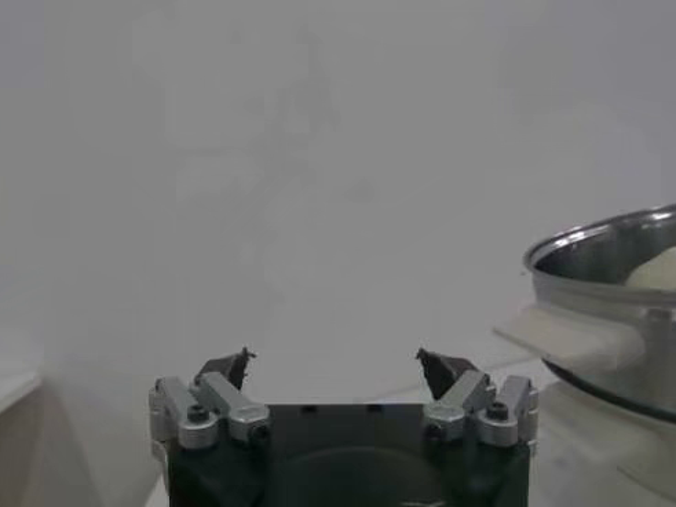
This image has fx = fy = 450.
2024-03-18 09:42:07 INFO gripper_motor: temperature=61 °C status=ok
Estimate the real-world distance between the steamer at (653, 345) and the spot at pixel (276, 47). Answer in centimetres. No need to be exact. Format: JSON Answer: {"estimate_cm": 55}
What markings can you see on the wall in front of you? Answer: Faint, slightly darker grey smudges
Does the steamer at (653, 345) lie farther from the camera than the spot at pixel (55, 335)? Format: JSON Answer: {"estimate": false}
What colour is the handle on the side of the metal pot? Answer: The handle is white or off-white.
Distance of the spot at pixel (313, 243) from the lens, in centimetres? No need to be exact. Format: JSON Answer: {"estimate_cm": 65}
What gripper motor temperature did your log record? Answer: The log recorded a gripper motor temperature of 61 °C.
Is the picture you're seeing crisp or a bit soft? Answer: It's a bit soft, with blurry fine detail.
